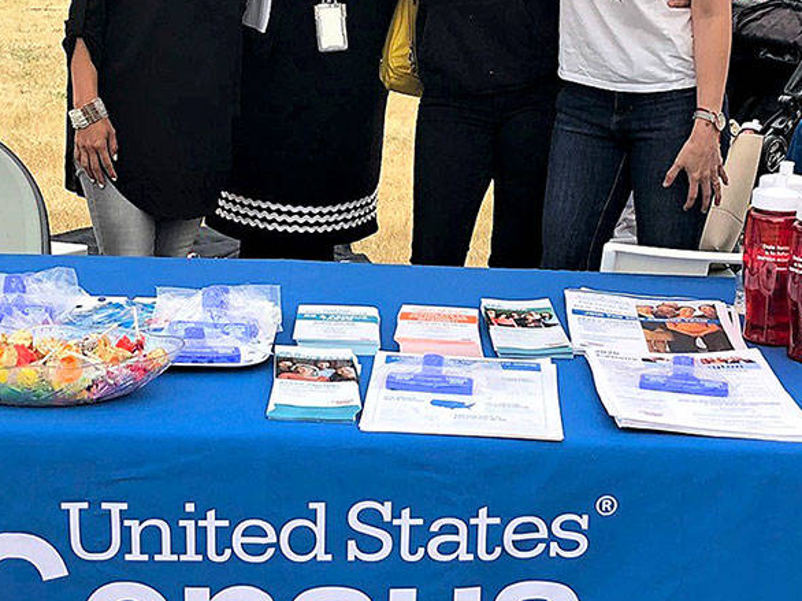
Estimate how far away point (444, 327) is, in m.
1.836
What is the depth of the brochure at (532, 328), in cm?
182.4
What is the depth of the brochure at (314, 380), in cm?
161.9
